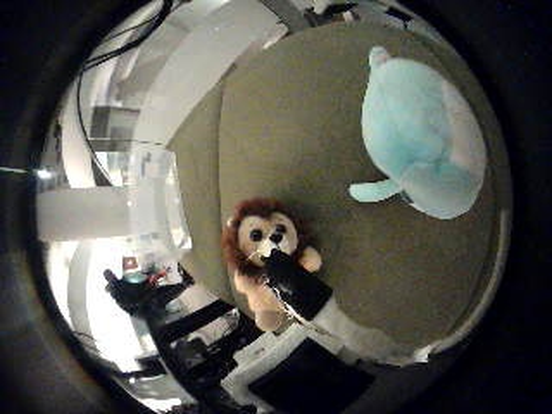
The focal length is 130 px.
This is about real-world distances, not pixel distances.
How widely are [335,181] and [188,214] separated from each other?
1.455 ft

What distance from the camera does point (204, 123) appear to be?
1.069ft

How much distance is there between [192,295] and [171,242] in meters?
2.56

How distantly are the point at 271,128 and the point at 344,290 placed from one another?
10.85 inches

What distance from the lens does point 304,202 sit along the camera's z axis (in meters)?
0.18

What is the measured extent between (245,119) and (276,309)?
314 mm

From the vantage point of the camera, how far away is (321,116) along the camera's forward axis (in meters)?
0.15

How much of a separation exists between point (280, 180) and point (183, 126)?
0.55 meters

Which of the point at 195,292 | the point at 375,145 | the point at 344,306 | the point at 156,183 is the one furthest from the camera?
the point at 195,292

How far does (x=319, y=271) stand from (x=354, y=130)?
0.645 ft

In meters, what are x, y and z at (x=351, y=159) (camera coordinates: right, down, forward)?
(0.094, -0.054, 0.140)

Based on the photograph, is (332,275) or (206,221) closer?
(332,275)

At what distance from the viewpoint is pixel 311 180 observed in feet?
0.56

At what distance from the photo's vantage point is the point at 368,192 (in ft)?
0.35

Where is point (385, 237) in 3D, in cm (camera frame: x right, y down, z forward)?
(13.2, 3.9, 12.1)

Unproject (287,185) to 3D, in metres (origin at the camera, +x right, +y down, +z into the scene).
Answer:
(0.019, -0.027, 0.190)

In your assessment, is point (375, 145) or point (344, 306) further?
point (344, 306)

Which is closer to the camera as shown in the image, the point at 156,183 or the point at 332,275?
the point at 332,275

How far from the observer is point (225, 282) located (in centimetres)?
30.9

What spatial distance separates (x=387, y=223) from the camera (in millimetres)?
120

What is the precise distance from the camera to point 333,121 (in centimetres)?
14.6

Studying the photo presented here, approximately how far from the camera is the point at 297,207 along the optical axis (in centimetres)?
18.3

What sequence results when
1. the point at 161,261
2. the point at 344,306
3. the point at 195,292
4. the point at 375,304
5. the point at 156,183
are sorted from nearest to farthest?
the point at 375,304, the point at 344,306, the point at 161,261, the point at 156,183, the point at 195,292
